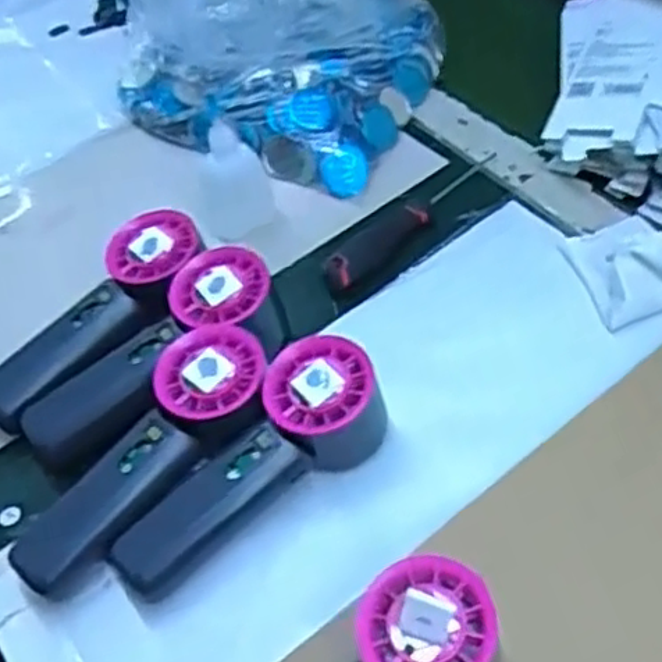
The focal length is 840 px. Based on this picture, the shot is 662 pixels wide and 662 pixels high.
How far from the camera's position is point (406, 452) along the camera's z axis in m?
0.461

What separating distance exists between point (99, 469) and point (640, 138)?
381 millimetres

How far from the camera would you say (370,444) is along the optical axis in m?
0.461

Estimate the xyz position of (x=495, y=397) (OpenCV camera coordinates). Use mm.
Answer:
(93, 37, 469)

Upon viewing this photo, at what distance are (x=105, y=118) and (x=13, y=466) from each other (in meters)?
0.315

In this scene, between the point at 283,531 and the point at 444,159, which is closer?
the point at 283,531

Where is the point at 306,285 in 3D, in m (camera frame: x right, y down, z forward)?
(-0.015, -0.029, 0.548)

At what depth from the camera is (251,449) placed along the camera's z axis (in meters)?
0.430

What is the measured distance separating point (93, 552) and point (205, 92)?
1.172 feet

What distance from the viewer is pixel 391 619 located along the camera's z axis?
34.9 cm

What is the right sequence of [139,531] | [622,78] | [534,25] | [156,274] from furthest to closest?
[534,25]
[622,78]
[156,274]
[139,531]

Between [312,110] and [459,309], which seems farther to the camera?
[312,110]

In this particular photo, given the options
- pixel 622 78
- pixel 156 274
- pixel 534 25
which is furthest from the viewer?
pixel 534 25

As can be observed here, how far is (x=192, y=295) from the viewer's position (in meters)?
0.488

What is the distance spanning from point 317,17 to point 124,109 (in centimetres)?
16.9

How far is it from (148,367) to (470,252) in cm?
21.8

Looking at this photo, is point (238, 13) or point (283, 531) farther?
point (238, 13)

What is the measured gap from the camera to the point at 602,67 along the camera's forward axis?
23.55 inches

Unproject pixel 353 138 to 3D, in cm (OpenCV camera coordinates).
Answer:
(1.7, -13.9, 60.5)

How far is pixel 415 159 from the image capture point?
608 millimetres

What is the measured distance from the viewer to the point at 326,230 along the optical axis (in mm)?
574

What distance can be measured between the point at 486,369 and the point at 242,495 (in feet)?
0.514

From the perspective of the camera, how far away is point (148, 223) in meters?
0.521
